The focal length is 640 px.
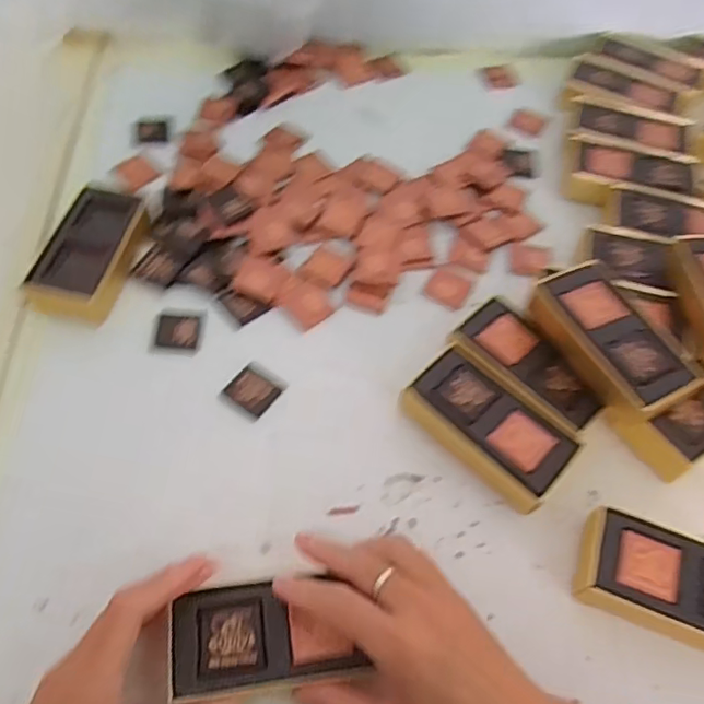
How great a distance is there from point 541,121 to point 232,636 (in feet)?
1.830

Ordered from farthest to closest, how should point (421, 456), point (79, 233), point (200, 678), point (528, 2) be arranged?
point (528, 2) → point (79, 233) → point (421, 456) → point (200, 678)

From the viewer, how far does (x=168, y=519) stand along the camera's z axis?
1.332ft

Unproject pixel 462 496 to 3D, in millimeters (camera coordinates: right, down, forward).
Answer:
(74, 97, 426)

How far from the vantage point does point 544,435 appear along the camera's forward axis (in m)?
0.423

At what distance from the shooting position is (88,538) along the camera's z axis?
397mm

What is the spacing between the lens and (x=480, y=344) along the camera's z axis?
1.510ft

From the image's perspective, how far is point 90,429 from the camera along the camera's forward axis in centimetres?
43.6

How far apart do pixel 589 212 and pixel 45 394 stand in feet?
1.558

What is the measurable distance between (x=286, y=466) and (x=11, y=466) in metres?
0.179

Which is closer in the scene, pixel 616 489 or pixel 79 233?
pixel 616 489

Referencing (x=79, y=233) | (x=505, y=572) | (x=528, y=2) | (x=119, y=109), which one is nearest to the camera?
(x=505, y=572)

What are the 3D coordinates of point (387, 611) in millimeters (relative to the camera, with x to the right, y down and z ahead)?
(17, 127, 312)

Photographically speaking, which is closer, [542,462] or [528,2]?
[542,462]

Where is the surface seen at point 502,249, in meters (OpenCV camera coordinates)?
(0.131, -0.089, 0.555)

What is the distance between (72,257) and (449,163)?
0.347m

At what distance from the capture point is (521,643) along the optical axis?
38.1cm

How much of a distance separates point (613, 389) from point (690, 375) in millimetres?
51

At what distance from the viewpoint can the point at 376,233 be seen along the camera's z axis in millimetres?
543

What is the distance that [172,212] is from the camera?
1.779ft

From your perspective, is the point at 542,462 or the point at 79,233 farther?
the point at 79,233

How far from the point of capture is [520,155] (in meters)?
0.620

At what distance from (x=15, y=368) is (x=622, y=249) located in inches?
18.70
